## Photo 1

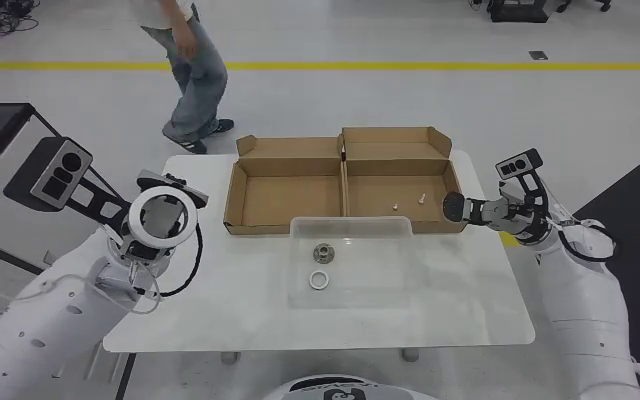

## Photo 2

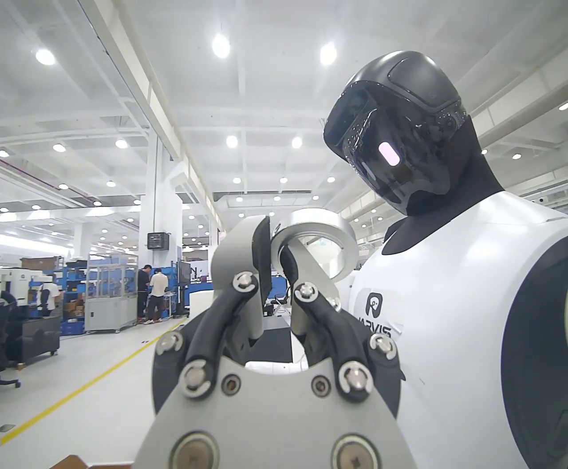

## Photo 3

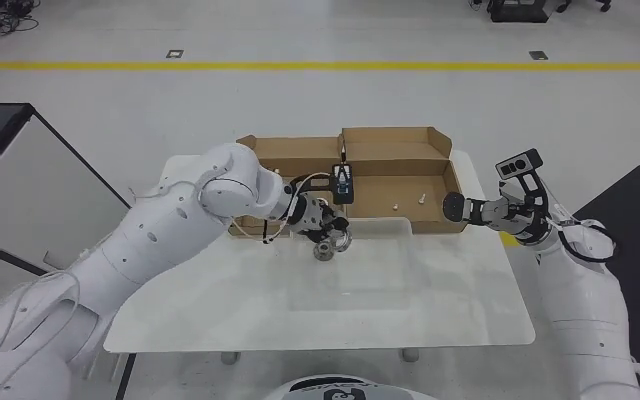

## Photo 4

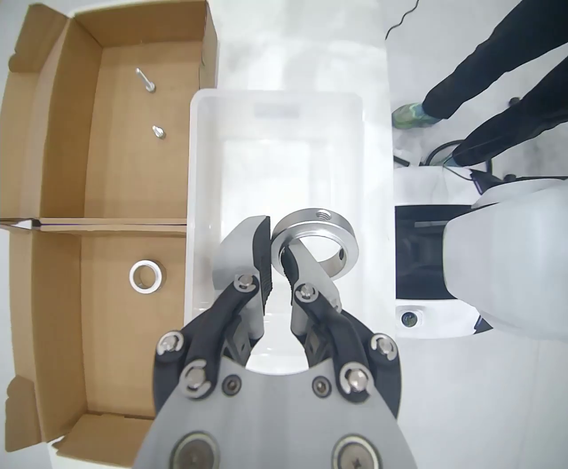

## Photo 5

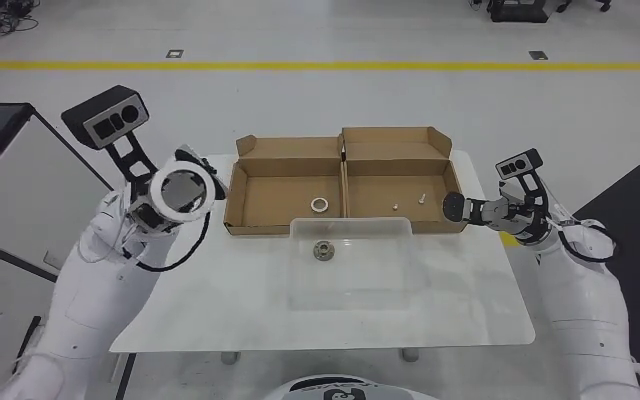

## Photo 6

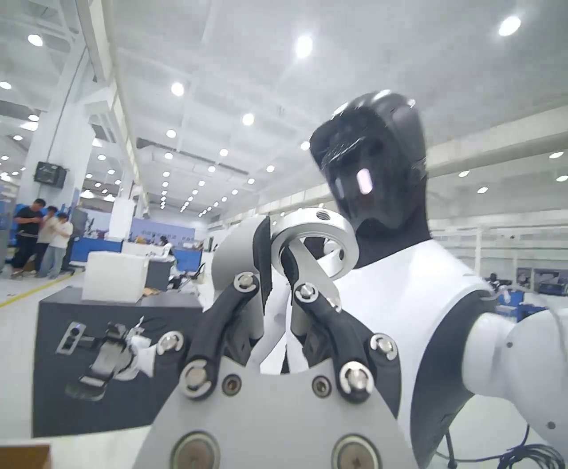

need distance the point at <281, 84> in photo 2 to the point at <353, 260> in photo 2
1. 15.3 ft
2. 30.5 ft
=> 1
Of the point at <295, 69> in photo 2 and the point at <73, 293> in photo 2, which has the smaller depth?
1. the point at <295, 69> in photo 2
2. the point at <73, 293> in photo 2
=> 1
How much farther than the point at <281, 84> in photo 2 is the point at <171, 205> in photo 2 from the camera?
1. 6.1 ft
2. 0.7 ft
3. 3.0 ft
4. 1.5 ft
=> 1
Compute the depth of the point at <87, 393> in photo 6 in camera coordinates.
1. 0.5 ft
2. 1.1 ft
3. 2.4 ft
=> 2
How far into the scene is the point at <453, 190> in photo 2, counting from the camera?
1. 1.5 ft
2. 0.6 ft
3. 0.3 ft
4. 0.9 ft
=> 4
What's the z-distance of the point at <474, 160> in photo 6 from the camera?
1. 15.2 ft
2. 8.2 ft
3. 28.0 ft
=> 1
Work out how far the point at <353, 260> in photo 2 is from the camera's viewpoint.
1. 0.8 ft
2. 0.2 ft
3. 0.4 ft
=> 3
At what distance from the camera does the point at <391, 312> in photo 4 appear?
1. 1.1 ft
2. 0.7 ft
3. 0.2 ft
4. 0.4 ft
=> 1
